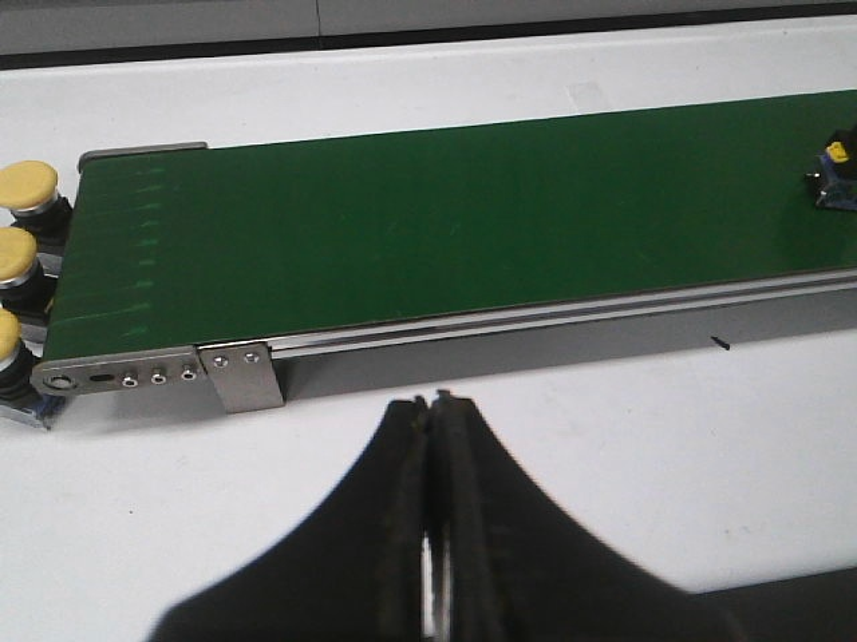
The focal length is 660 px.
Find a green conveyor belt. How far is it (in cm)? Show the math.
Location: (204, 246)
Edges: (66, 260), (802, 181)
Apparent size = √((802 - 66)² + (260 - 181)²) = 740 px
Real size ≈ 44.3 cm
Distance = focal length · real size / apparent size = 660 · 44.3 / 740 = 39.5 cm
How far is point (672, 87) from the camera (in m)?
0.59
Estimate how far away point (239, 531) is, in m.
0.35
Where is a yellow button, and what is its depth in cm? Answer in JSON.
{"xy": [28, 181], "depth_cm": 39.6}
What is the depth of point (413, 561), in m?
0.06
